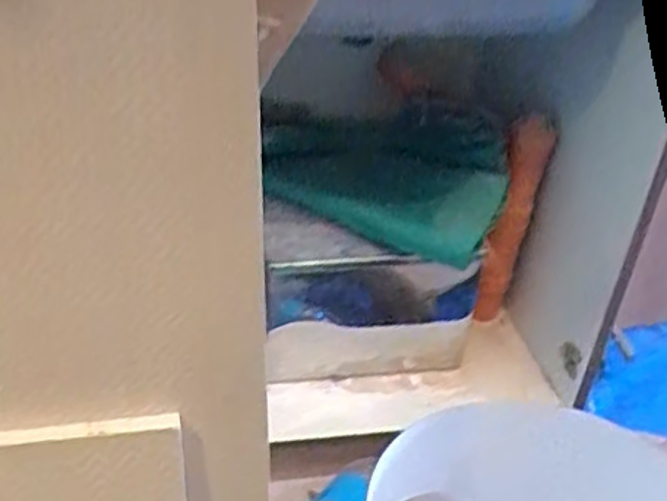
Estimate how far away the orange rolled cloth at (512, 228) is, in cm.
135.0
